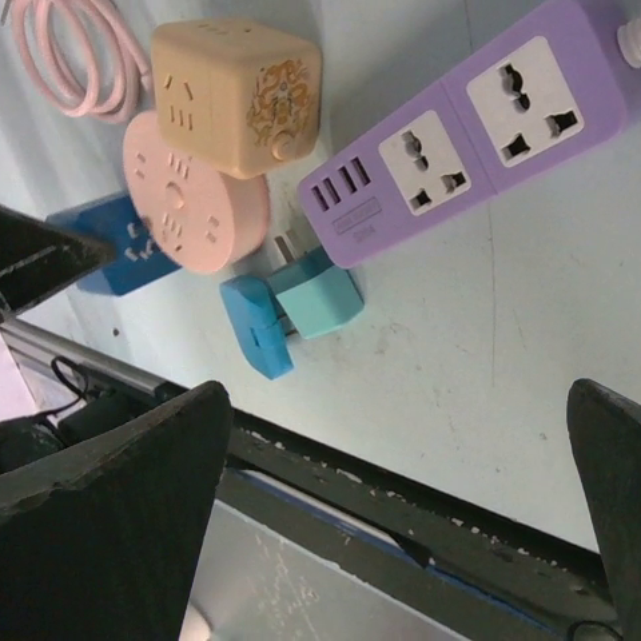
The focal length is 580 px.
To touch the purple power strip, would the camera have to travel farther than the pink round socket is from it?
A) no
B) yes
A
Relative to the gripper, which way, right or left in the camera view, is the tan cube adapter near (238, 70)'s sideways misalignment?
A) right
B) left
B
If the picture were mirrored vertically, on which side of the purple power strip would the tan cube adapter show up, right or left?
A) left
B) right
A
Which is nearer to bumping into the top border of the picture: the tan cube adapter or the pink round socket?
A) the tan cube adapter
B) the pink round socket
A
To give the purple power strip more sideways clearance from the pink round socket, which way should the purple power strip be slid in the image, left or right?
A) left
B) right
B
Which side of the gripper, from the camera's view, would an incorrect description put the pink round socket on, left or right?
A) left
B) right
B
